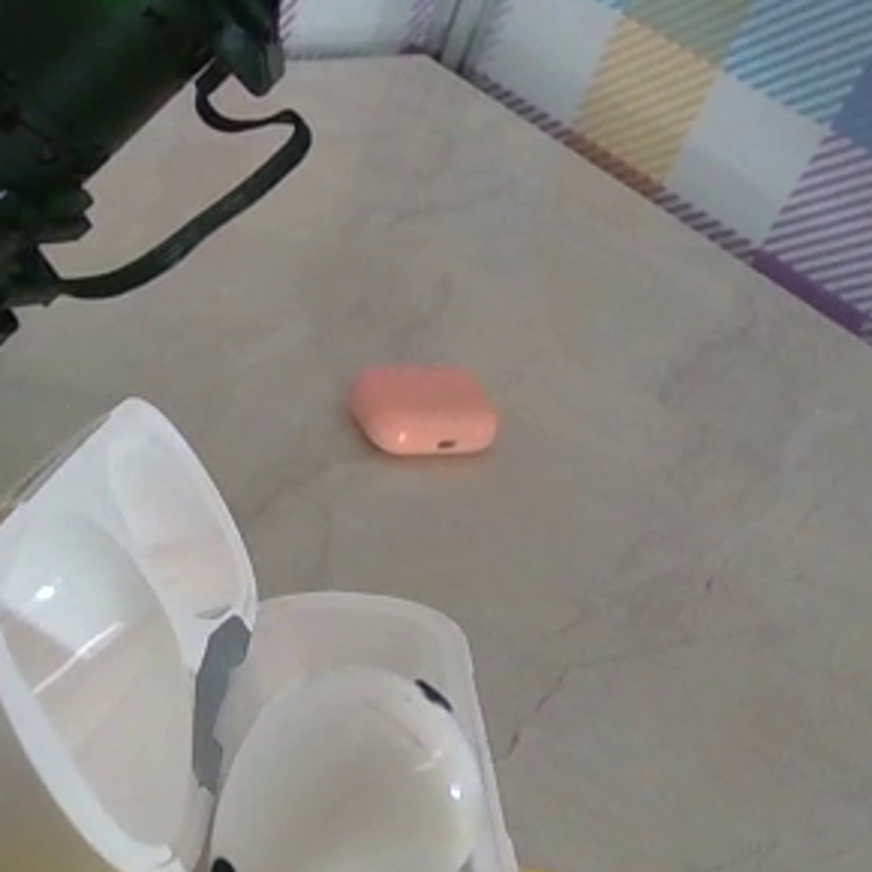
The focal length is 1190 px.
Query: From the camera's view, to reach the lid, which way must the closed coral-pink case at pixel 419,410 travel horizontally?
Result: left
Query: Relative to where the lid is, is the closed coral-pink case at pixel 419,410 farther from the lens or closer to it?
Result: farther
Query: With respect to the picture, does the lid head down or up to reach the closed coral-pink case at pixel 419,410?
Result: up
